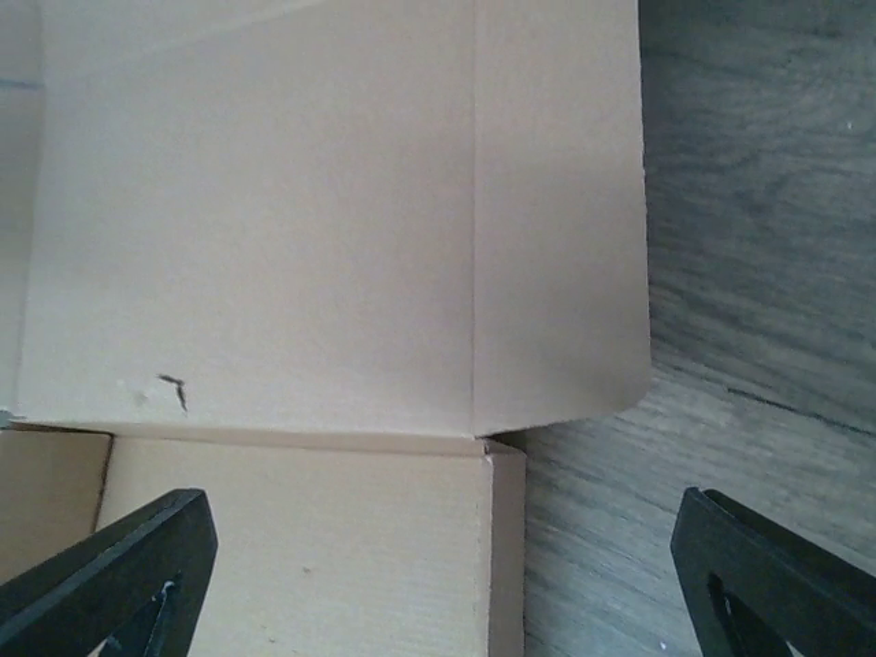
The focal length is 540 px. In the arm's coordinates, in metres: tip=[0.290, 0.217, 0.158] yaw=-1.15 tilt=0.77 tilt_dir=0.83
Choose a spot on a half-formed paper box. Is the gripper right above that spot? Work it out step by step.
Half-formed paper box: at (338, 226)
Where the gripper would land: (567, 491)
Error right in the image ≈ -0.071 m
Error up in the image ≈ 0.099 m
Image right, in the arm's axes = (cos(yaw), sin(yaw)) = (cos(-1.15), sin(-1.15)) = (0.408, -0.913)
Image up, in the arm's axes = (-sin(yaw), cos(yaw)) = (0.913, 0.408)
Move = error right × image right + error up × image up = -0.071 × (0.408, -0.913) + 0.099 × (0.913, 0.408) = (0.061, 0.105) m
Goal = tip + move = (0.290, 0.217) + (0.061, 0.105) = (0.351, 0.322) m
Length of the move = √(0.061² + 0.105²) = 0.121 m
Lined up (within 0.02 m)? 0.121 ≥ 0.02, so no
